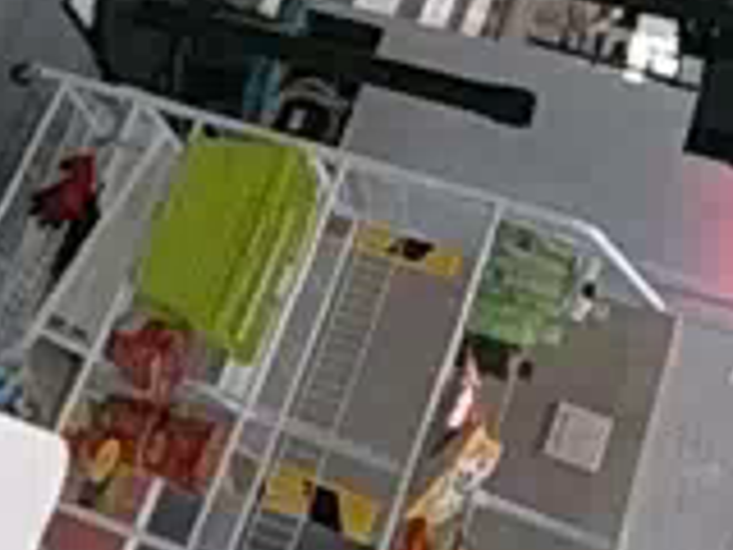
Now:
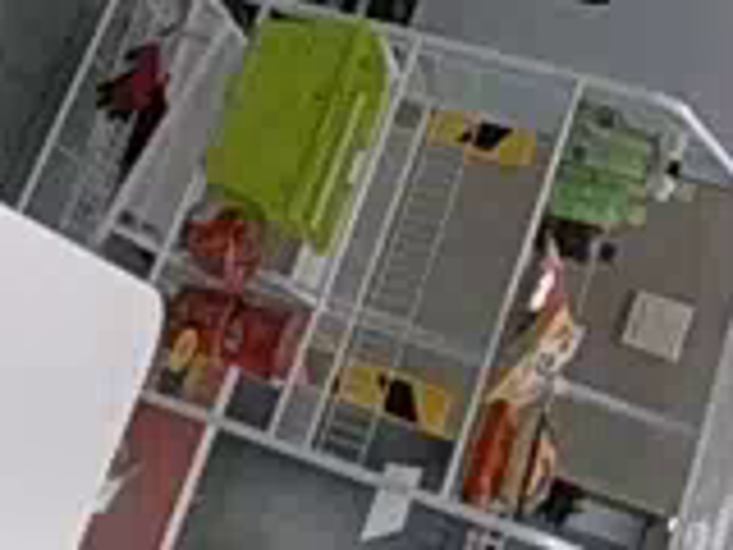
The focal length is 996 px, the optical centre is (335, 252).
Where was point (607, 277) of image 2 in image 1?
[525, 393]
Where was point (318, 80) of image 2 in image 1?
[248, 194]
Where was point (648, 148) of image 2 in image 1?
[564, 270]
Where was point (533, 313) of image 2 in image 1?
[451, 432]
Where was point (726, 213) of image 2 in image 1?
[640, 331]
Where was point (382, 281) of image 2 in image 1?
[307, 392]
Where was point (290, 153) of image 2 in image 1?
[218, 267]
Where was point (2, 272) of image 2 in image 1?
out of view
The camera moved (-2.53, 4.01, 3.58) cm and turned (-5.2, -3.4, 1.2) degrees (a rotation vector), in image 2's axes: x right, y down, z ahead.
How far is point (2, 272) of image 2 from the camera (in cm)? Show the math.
In image 1: out of view, so can't triangulate
Depth ≈ 44.2 cm
